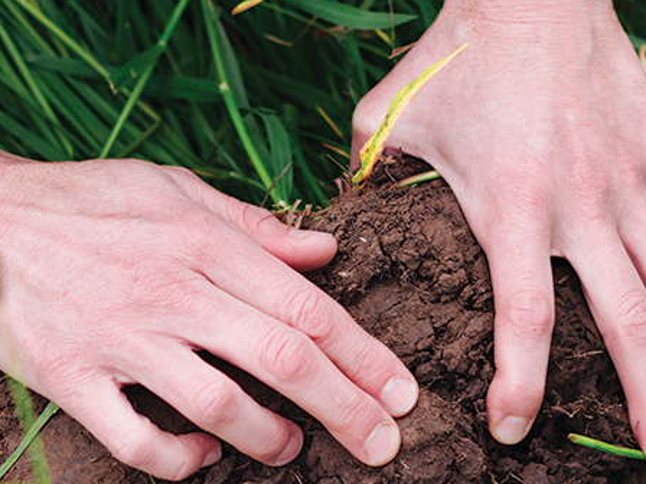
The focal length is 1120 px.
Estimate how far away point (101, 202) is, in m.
0.366
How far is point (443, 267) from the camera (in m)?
0.378
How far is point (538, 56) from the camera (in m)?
0.382
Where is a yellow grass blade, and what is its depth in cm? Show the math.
Pixel: (394, 115)
Edges: (355, 185), (465, 43)
Apparent size = sqrt((465 - 355)^2 + (185 - 43)^2) = 180 px
True size: about 6.0 cm
Distance = focal length * true size / apparent size = 1120 * 6.0 / 180 = 37.3 cm
